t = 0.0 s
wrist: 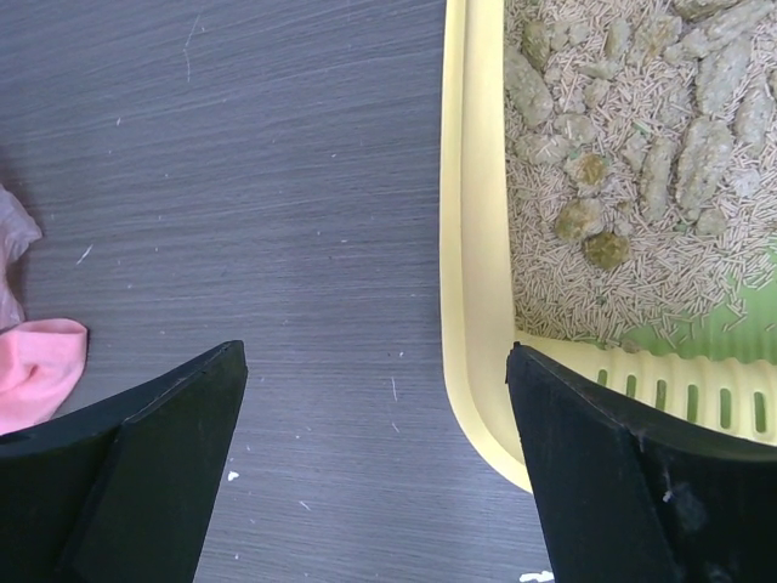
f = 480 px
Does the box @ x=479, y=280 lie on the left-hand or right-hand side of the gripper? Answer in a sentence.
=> For alignment with the box @ x=479, y=280, the direction of travel is right.
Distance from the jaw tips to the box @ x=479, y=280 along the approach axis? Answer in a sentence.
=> Along the tool axis, the box @ x=479, y=280 sits beyond the tool tip by 2.2 in.
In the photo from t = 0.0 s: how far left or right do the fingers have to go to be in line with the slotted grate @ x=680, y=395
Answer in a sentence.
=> The sideways correction needed to align the end effector with the slotted grate @ x=680, y=395 is 5.1 in right.
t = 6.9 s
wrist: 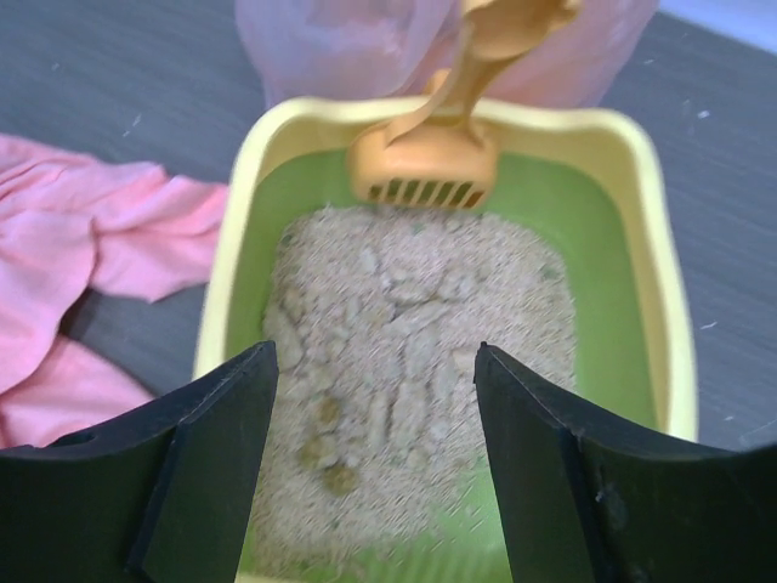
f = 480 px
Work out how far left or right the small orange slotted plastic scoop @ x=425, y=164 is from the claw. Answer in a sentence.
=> Taken left-right from the claw, the small orange slotted plastic scoop @ x=425, y=164 is located 1.1 in right.
